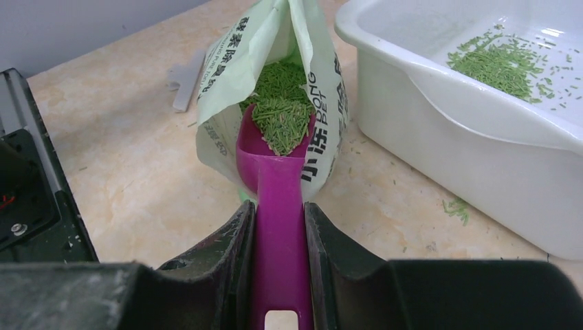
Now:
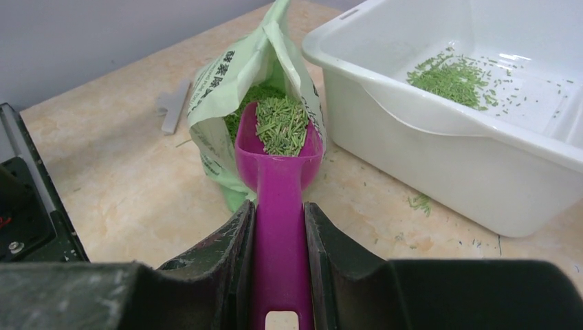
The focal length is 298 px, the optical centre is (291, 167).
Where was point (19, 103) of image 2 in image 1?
[26, 69]
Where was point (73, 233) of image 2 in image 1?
[79, 216]
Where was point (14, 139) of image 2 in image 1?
[20, 108]
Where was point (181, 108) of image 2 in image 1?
[195, 83]
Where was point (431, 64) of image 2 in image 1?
[476, 45]
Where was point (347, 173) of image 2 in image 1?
[374, 168]
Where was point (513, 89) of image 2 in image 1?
[574, 79]
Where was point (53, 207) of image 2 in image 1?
[59, 187]
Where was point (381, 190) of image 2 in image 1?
[413, 191]
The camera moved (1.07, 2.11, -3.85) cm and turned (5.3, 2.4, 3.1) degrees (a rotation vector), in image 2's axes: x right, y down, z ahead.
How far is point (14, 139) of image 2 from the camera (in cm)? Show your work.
Match in image 1: (20, 108)
Lens distortion: small
With the camera's turn undone = (20, 108) rotated by (-5.3, -2.4, -3.1) degrees = (-2, 150)
Disparity in x = -2 - 14 = -16 px
Pixels from centre = -2 - 291 = -293 px
Depth = (focal length · move right - pixels from centre · move ahead) / disparity = (298 · 1.07 - (-293) · (-3.85)) / (-16) = (318.86 - 1128.05) / (-16) = -809.19 / (-16) = 50.6 cm
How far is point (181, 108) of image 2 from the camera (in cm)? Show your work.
Match in image 1: (195, 83)
Lens distortion: small
With the camera's turn undone = (195, 83) rotated by (-5.3, -2.4, -3.1) degrees = (180, 117)
Disparity in y = 117 - 108 = 9 px, too small to triangulate
Depth by eye ≈ 51.6 cm
